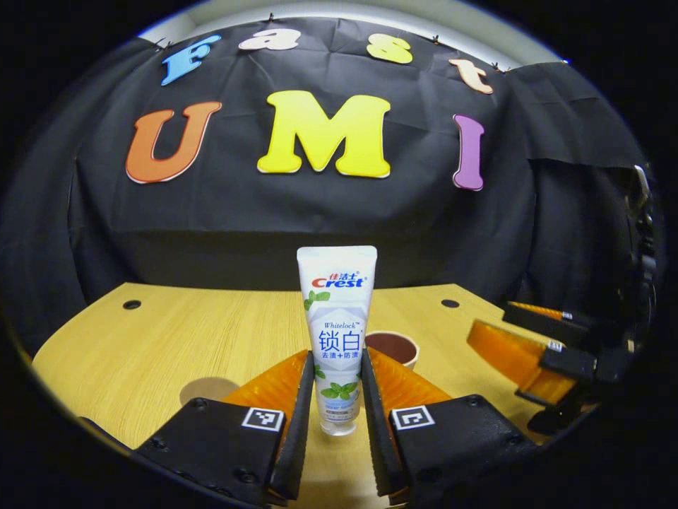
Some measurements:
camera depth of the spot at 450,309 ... 50.2 centimeters
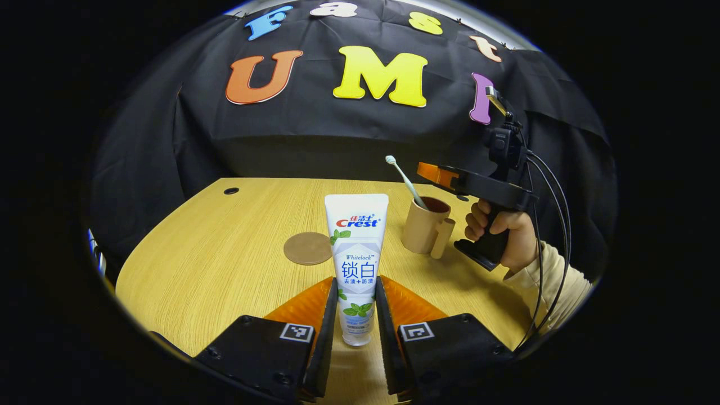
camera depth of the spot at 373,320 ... 13.2 centimeters
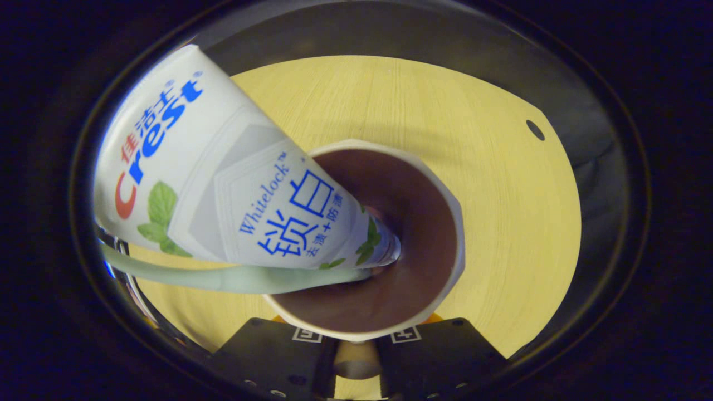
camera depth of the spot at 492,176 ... 17.8 centimeters
